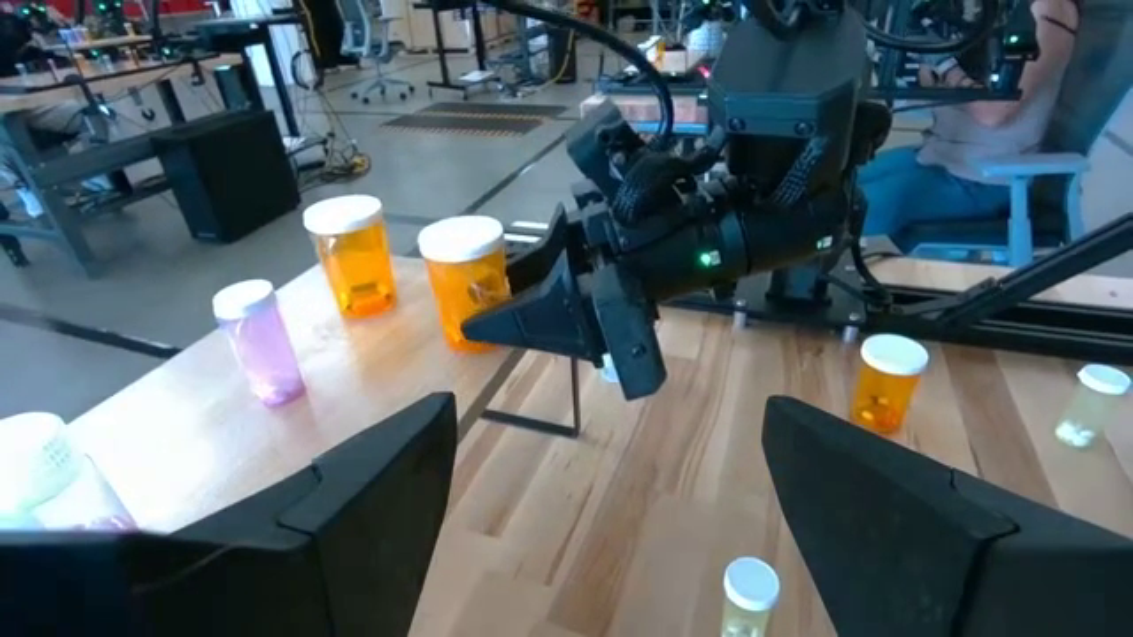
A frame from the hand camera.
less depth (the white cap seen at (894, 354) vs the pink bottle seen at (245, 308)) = pink bottle
